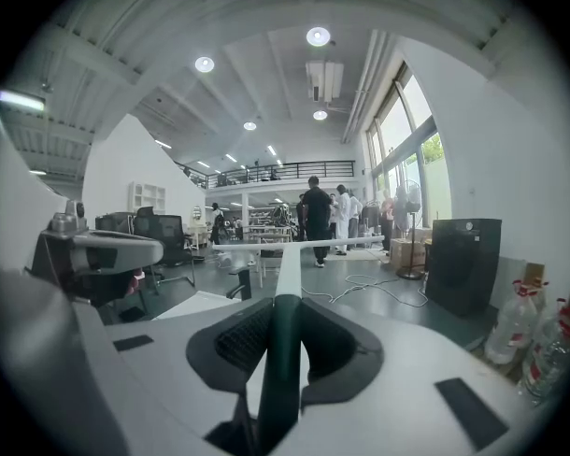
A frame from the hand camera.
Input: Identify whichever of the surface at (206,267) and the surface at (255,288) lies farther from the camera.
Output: The surface at (206,267)
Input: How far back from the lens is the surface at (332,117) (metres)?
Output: 4.86m
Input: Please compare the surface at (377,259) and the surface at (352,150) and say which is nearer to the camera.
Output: The surface at (377,259)
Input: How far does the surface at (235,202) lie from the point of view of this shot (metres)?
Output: 6.68m
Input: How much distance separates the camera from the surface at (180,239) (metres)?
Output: 1.79m
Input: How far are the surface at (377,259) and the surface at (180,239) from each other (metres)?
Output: 3.58m
